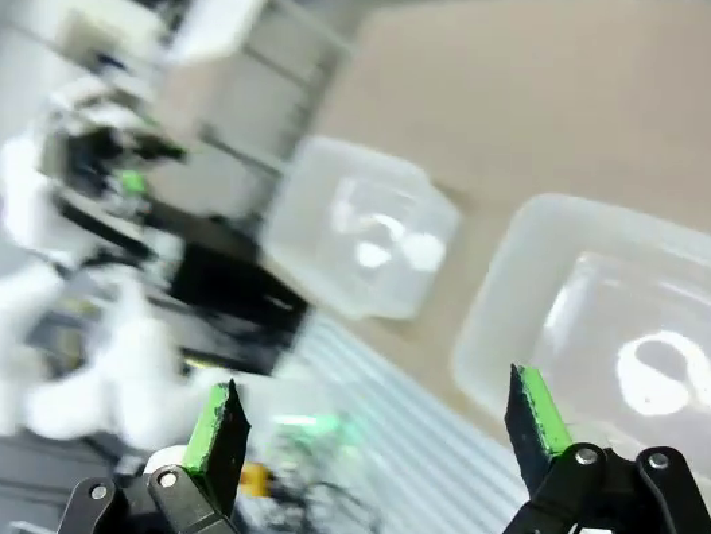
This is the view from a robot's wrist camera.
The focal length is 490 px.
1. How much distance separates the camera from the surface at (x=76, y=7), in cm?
Depth: 383.0 centimeters.
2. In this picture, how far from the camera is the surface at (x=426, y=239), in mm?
659 millimeters.
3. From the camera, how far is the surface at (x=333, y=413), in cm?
Close to 94.3 centimeters.
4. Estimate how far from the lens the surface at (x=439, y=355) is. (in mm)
The depth is 608 millimeters.
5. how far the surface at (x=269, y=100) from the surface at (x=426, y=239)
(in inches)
Just about 110.7 inches.
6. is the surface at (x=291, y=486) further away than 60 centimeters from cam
Yes.
